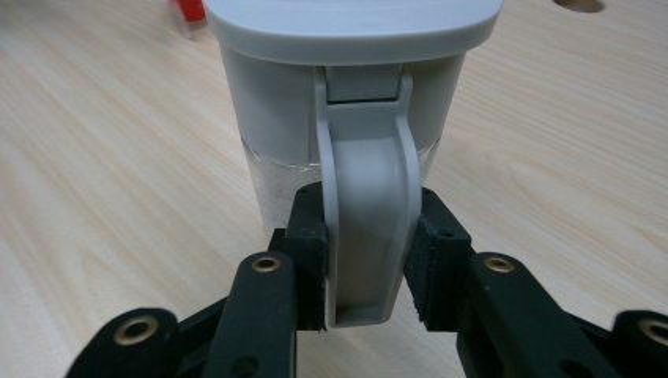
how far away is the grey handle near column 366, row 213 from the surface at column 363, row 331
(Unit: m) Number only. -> 0.080
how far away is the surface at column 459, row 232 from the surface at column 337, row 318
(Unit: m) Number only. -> 0.047
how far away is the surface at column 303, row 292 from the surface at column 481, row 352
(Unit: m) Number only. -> 0.039
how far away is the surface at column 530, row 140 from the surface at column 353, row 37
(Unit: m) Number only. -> 0.194
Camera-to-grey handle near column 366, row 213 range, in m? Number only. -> 0.084
